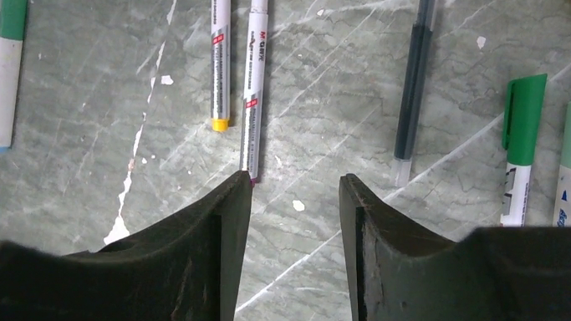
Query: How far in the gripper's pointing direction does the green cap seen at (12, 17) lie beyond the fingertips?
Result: 0.133m.
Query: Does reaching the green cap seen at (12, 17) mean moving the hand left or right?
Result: Left, I think.
